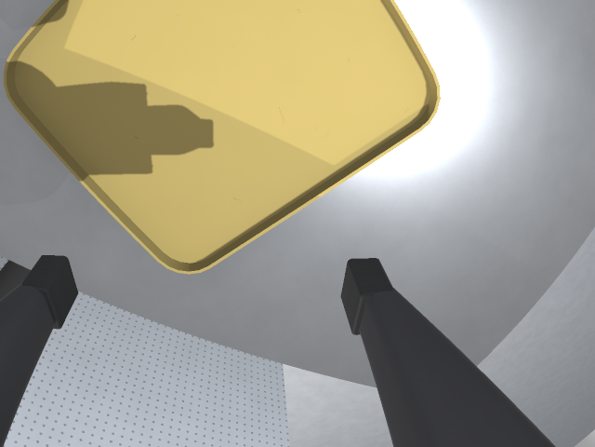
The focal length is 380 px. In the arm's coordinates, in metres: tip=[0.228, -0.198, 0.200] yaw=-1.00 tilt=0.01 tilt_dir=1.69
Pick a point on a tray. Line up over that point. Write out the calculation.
Tray: pixel (218, 109)
Going straight down, the gripper lands at: (227, 140)
Gap right in the image ≈ -0.005 m
Gap up in the image ≈ 0.019 m
Image right, in the arm's axes = (cos(yaw), sin(yaw)) = (cos(-1.00), sin(-1.00)) = (0.540, -0.841)
Image up, in the arm's axes = (-sin(yaw), cos(yaw)) = (0.841, 0.540)
Move = gap right * image right + gap up * image up = -0.005 * (0.540, -0.841) + 0.019 * (0.841, 0.540) = (0.013, 0.014) m
Target = tip + move = (0.228, -0.198) + (0.013, 0.014) = (0.241, -0.184) m
Length of the move = sqrt(0.013^2 + 0.014^2) = 0.019 m
Lined up already (within 0.02 m)? 0.019 < 0.02, so yes
